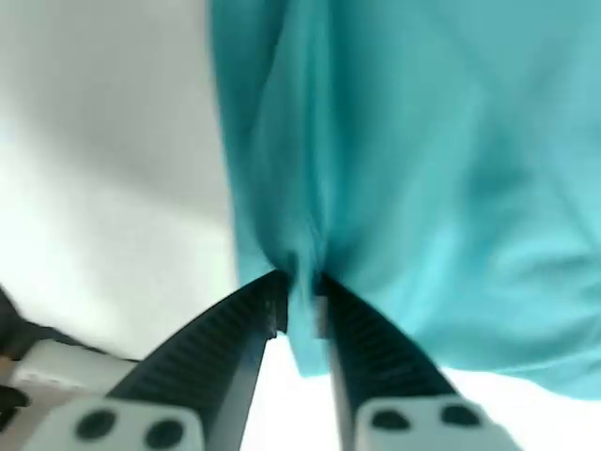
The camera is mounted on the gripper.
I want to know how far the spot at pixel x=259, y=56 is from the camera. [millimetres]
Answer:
97 millimetres.
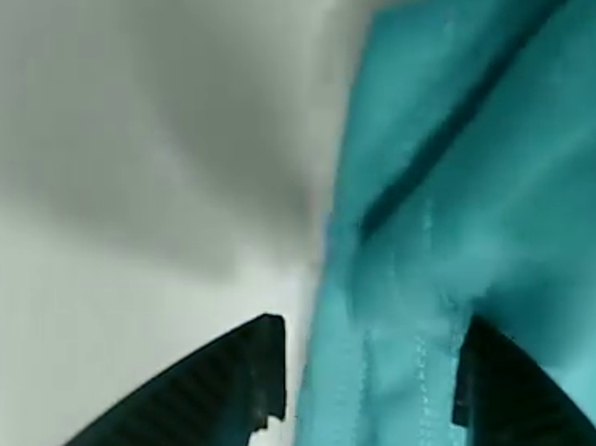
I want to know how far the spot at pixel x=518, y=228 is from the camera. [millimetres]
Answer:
119 millimetres.
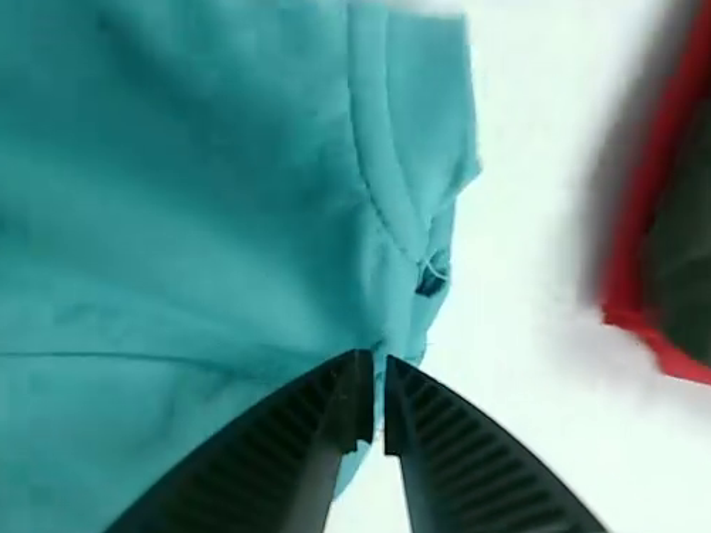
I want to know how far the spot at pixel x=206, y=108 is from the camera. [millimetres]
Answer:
155 millimetres.
